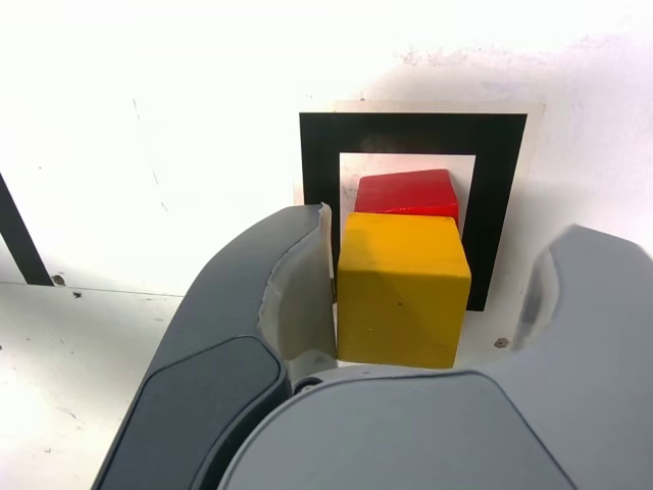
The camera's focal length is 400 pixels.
Depth-wise, which is further back, the red cube at column 407, row 193 or the yellow cube at column 403, row 288? Answer in a sentence.

The red cube is farther.

Depth-wise, which is further back, pixel column 53, row 349 or pixel column 439, row 204? Answer in a sentence.

Pixel column 53, row 349 is farther.

Depth-wise, which is further back, pixel column 493, row 142 or pixel column 79, row 206? Answer in a sentence.

Pixel column 79, row 206 is farther.

Depth-wise, which is further back, pixel column 633, row 71 or pixel column 129, row 287? Answer in a sentence.

Pixel column 129, row 287 is farther.

What is the distance between the camera and pixel column 386, row 290? Tell me briefly.

Around 12.4 centimeters.

dist pixel column 493, row 142 to the red cube at column 407, row 193? Tell me briefly.

Close to 4.7 centimeters.

